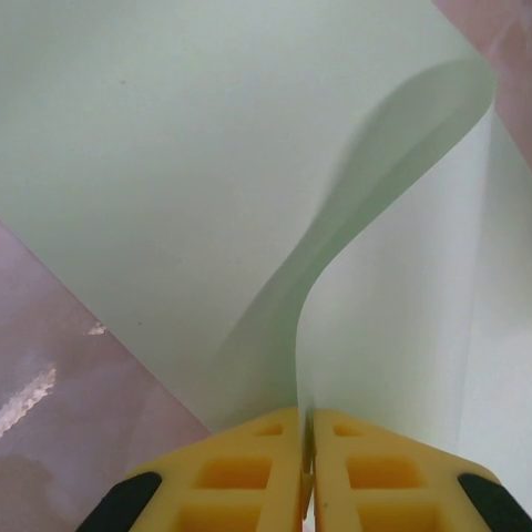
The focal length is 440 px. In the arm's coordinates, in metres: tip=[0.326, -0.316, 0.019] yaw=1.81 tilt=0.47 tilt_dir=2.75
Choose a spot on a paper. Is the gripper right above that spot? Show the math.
Paper: at (192, 157)
Where the gripper would land: (306, 423)
Gap right in the image ≈ -0.023 m
Gap up in the image ≈ 0.057 m
Image right, in the arm's axes = (cos(yaw), sin(yaw)) = (cos(1.81), sin(1.81)) = (-0.237, 0.972)
Image up, in the arm's axes = (-sin(yaw), cos(yaw)) = (-0.972, -0.237)
Move = gap right * image right + gap up * image up = -0.023 * (-0.237, 0.972) + 0.057 * (-0.972, -0.237) = (-0.050, -0.036) m
New position = tip + move = (0.326, -0.316) + (-0.050, -0.036) = (0.276, -0.352) m
Distance to move = sqrt((-0.050)^2 + (-0.036)^2) = 0.062 m
Lined up (within 0.02 m)? 0.062 >= 0.02, so no
